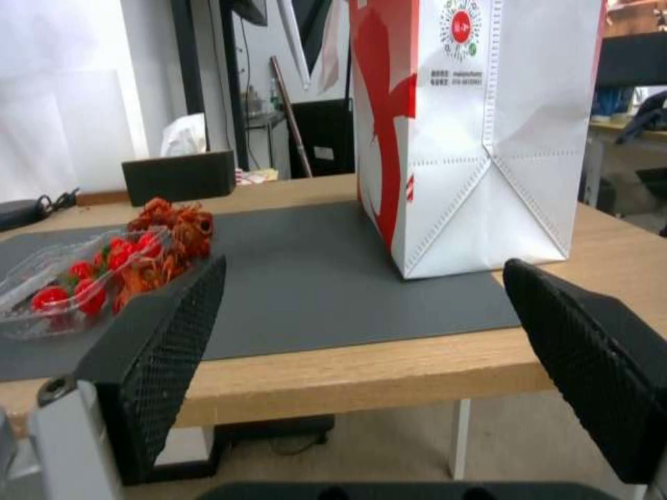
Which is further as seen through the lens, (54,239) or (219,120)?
(219,120)

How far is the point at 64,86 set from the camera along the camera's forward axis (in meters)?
0.77

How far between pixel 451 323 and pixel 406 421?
1123mm

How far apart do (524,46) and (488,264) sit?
0.568ft

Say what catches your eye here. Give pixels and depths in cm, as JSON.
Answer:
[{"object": "takeout bag", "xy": [472, 139], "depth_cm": 35.2}]

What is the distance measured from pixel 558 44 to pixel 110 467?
1.378 ft

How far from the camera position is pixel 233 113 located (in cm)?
145.6

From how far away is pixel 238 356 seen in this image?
29.9 centimetres

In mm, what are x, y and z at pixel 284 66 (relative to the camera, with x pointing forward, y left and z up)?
(2808, 419, 1150)

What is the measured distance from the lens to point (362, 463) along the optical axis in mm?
1183

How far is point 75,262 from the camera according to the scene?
439 mm

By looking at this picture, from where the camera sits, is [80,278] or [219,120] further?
[219,120]

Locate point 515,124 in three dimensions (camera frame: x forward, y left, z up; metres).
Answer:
(0.353, -0.190, 0.099)

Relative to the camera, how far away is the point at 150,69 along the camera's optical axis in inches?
34.60

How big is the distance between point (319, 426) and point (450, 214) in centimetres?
108.8

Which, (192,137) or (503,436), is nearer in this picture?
(192,137)

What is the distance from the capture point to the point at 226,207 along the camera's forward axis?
0.71 m

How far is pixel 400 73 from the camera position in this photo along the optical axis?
1.123ft
